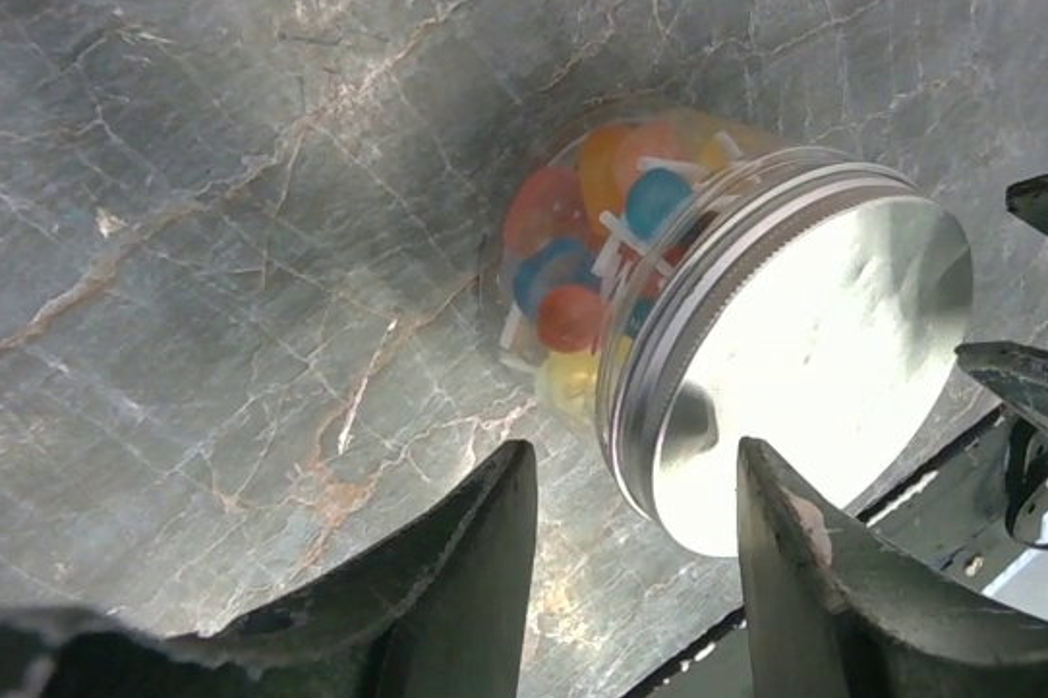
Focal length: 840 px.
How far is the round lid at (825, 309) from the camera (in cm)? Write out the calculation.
Real size: about 7.5 cm
Edges: (667, 531), (912, 188)
Size in pixels = sqrt((912 - 667)^2 + (531 - 188)^2) = 422 px
Depth = focal length * real size / size in pixels = 840 * 7.5 / 422 = 14.9 cm
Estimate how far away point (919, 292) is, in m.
0.16
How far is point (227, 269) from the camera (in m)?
0.16
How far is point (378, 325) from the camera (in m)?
0.18
